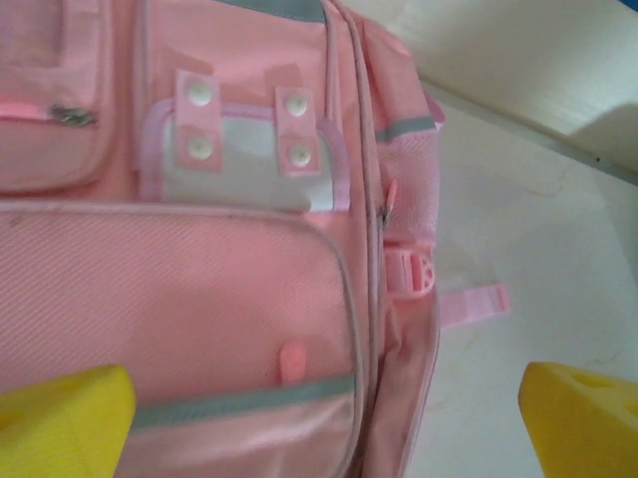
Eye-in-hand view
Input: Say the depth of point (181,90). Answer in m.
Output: 0.214 m.
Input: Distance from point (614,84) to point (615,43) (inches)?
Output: 2.3 in.
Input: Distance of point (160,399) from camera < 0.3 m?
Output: Yes.
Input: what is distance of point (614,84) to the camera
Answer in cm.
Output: 40.2 cm.
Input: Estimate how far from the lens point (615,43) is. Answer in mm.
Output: 359 mm.
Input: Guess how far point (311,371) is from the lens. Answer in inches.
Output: 7.7 in.
